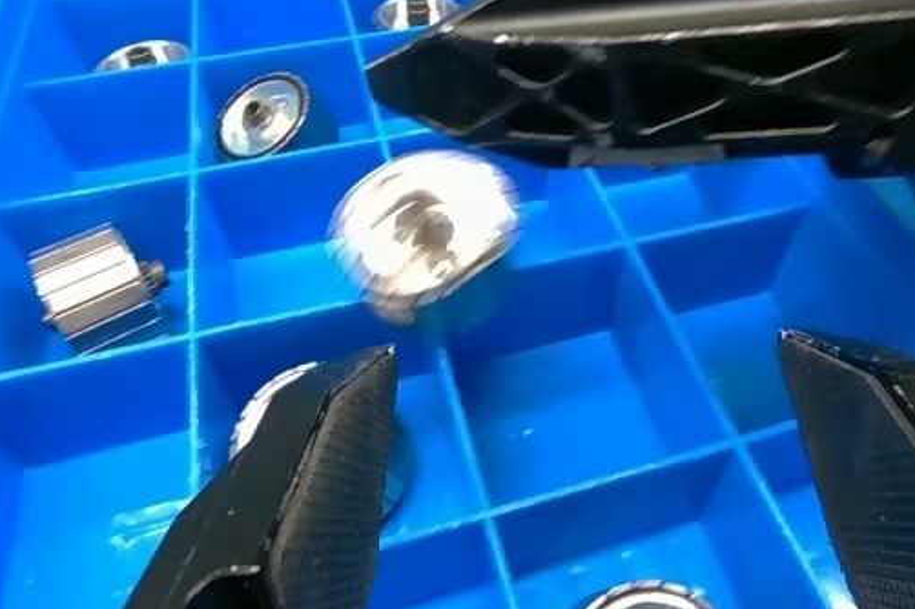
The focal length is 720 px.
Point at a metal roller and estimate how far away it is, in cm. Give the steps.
Position in the image: (425, 234)
Edge pixels: (350, 276), (500, 169)
Apparent size = sqrt((500 - 350)**2 + (276 - 169)**2) = 184 px
Actual size ~ 4.3 cm
Distance from the camera = focal length * actual size / apparent size = 720 * 4.3 / 184 = 16.8 cm
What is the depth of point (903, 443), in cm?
7.2
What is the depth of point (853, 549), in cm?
8.4
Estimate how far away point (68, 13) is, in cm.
22.8
